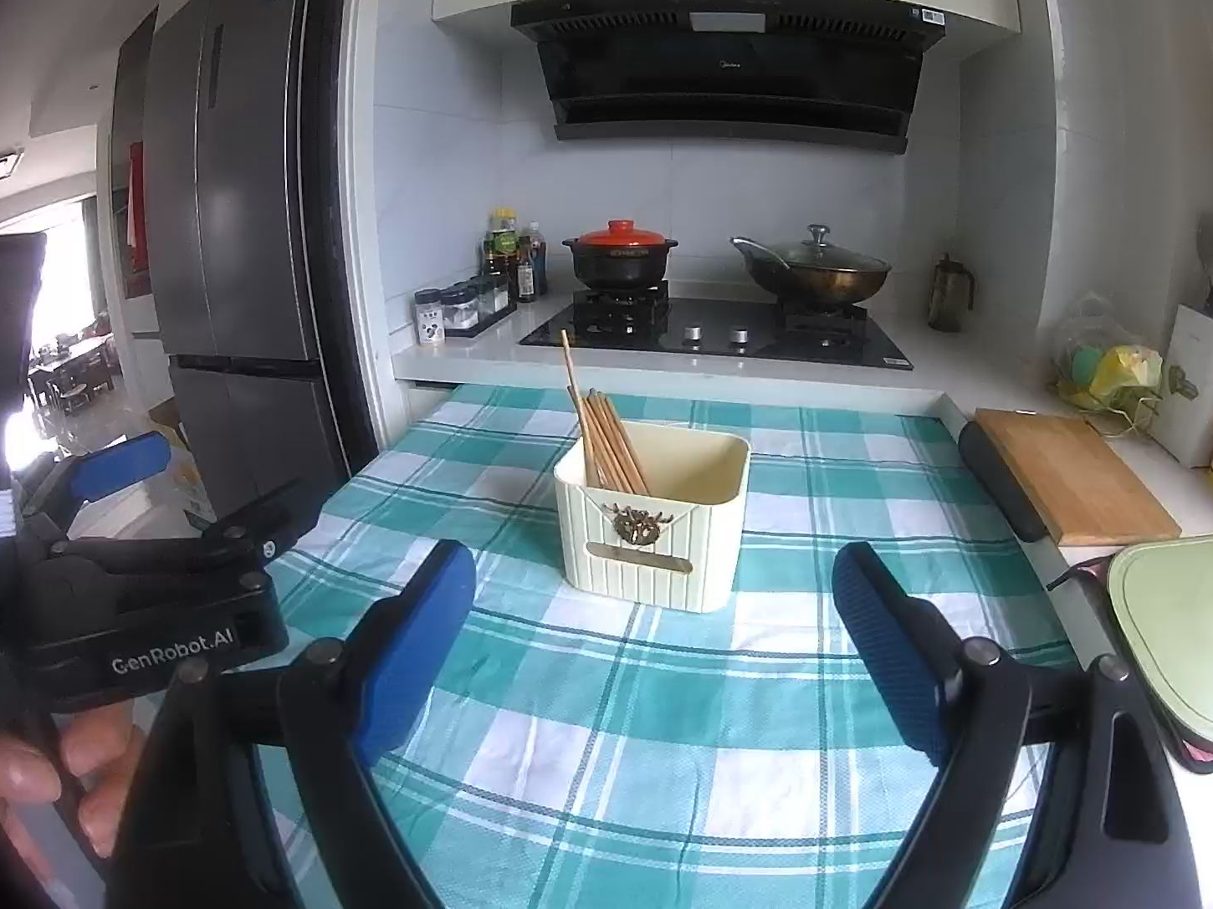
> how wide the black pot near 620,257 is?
20.1 centimeters
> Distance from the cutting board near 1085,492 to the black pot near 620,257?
92.5 centimeters
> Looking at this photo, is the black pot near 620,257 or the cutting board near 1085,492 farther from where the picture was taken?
the black pot
